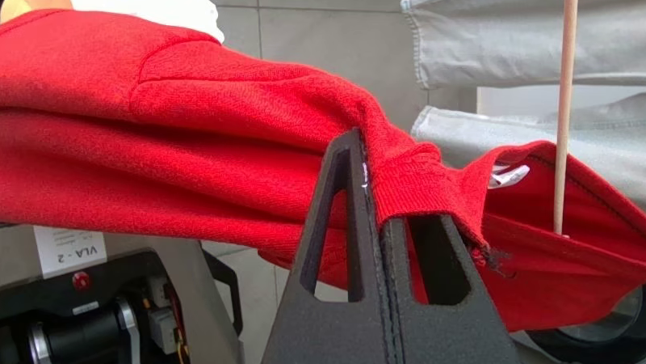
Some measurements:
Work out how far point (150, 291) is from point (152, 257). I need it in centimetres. 12.8 cm
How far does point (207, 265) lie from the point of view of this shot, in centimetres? 107.8 cm
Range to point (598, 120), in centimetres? 81.5 cm
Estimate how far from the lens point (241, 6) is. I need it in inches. 51.0 in
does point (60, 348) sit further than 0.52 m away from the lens yes
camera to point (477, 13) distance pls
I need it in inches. 35.8 in
